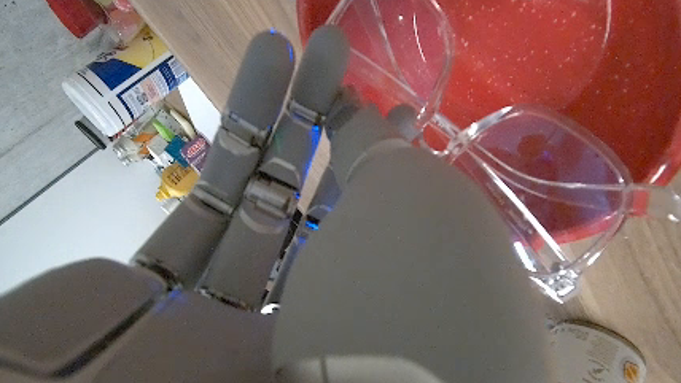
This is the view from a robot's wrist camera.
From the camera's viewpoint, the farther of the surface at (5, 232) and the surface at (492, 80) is the surface at (5, 232).
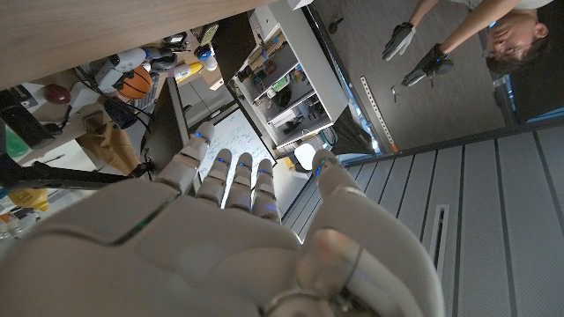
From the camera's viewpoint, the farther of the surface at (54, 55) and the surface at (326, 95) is the surface at (326, 95).
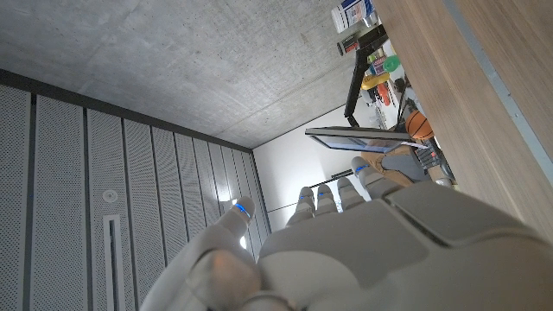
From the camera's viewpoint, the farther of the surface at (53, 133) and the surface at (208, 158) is the surface at (208, 158).
